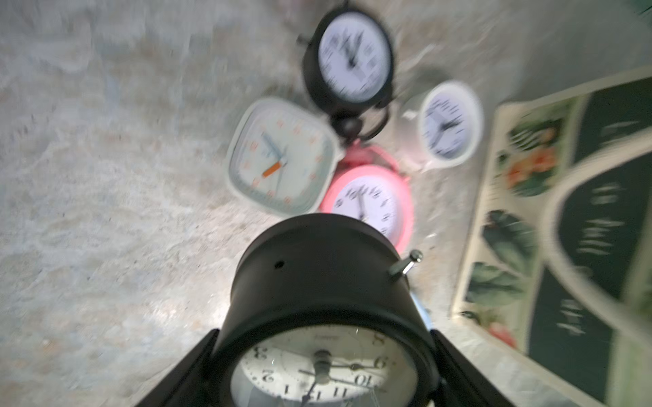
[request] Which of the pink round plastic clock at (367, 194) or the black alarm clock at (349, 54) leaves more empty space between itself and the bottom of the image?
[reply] the black alarm clock
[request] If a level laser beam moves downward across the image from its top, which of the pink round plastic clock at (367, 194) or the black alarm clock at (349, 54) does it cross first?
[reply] the black alarm clock
